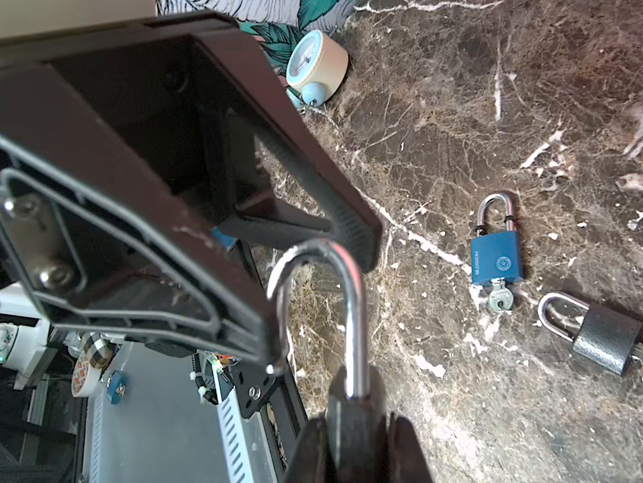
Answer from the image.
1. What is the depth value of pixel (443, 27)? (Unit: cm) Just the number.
43.4
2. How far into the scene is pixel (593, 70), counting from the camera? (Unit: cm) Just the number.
28.9
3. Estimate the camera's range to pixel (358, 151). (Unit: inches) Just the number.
19.0
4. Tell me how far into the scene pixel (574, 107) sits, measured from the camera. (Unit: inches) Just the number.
11.6
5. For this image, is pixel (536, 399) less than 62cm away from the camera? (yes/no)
yes
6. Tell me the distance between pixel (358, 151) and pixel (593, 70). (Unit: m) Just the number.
0.256
